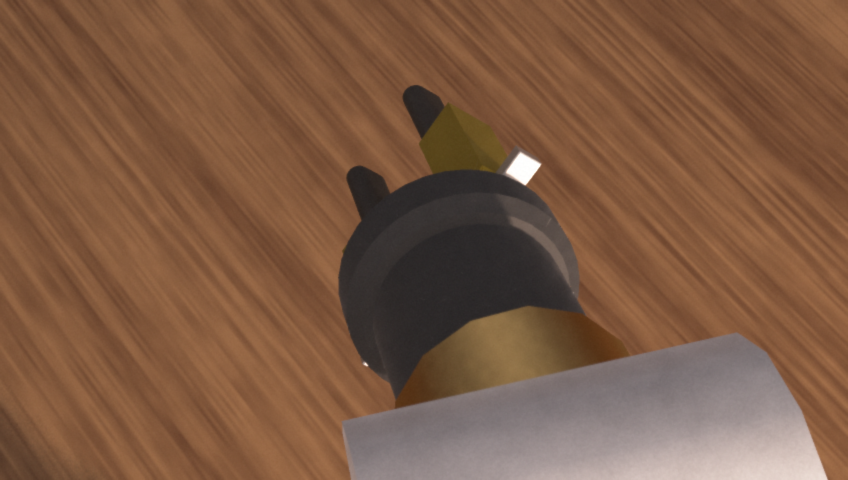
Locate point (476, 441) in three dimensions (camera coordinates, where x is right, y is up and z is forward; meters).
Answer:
(0.013, -0.052, 0.396)

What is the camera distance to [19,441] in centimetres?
86.2

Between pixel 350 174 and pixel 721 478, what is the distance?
304 millimetres

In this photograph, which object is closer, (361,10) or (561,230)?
(561,230)

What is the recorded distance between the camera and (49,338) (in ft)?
2.926

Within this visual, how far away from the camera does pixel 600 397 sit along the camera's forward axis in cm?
40.4

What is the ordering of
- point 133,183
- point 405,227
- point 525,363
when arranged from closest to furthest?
point 525,363
point 405,227
point 133,183

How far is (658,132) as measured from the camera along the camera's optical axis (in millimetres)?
953

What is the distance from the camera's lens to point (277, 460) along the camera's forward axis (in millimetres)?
854

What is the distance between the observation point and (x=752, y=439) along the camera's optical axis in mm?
388

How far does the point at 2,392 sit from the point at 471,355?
0.496 metres

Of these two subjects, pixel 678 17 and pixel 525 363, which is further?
pixel 678 17

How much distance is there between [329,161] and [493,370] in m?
0.518

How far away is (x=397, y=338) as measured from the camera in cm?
50.1

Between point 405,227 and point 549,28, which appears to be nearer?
point 405,227

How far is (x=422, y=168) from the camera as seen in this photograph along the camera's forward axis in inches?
37.13

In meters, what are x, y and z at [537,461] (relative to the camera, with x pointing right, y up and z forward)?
(0.029, -0.056, 0.388)

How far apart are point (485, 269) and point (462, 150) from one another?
0.088 m

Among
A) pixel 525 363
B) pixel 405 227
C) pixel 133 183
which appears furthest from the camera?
pixel 133 183

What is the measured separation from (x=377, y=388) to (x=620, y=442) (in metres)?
0.491

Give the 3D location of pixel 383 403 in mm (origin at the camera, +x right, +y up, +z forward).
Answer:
(-23, -92, 870)

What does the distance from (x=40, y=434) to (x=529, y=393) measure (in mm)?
515

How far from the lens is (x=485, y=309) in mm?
477
